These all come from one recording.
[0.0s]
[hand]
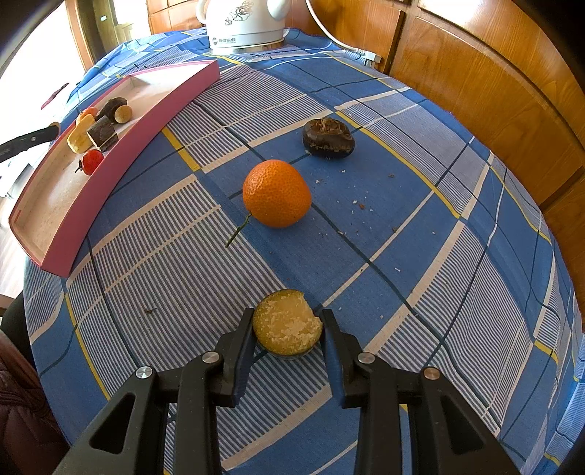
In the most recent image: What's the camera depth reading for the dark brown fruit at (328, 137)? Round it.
16 cm, roughly.

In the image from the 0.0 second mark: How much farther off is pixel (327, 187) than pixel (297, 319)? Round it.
Something like 6 cm.

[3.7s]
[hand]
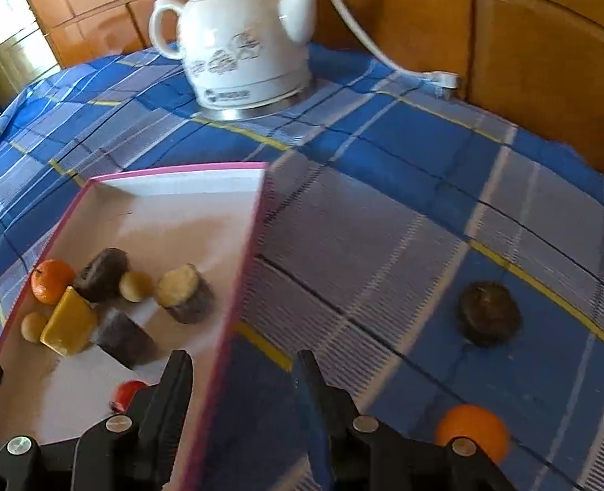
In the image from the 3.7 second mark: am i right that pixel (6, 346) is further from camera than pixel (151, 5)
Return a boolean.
false

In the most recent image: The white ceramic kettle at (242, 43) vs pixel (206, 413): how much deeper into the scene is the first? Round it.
Estimated 15 cm.

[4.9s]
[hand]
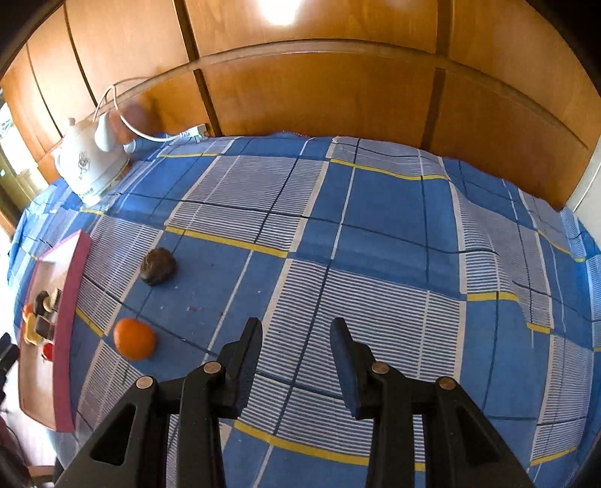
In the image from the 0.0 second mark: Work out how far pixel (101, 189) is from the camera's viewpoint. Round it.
Roughly 13 cm.

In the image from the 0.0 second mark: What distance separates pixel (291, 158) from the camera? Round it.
17 cm.

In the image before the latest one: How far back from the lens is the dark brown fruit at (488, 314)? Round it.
18 cm or so.

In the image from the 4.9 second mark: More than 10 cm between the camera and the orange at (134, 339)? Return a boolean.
true

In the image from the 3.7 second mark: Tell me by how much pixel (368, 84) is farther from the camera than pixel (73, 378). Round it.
By about 21 cm.

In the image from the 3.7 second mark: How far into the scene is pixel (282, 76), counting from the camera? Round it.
That's 35 cm.

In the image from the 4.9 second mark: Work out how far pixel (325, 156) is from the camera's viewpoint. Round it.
It's roughly 30 cm from the lens.

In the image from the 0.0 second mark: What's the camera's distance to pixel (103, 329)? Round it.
I'd estimate 11 cm.

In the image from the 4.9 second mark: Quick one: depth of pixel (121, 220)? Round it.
About 28 cm from the camera.

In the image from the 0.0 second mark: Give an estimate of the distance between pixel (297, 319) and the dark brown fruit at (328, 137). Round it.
roughly 14 cm

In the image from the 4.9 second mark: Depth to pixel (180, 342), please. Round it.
About 18 cm.

